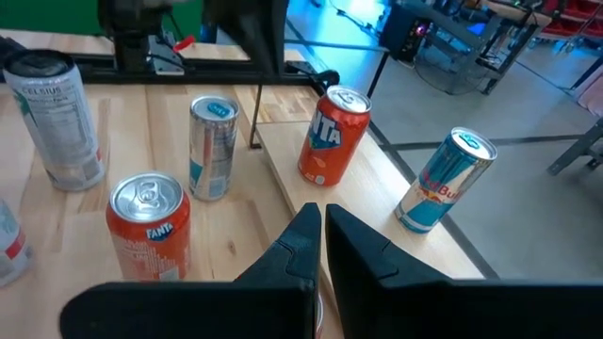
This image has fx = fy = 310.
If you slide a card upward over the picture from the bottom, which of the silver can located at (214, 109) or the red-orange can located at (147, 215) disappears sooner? the red-orange can
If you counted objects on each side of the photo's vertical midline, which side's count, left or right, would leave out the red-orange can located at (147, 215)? right
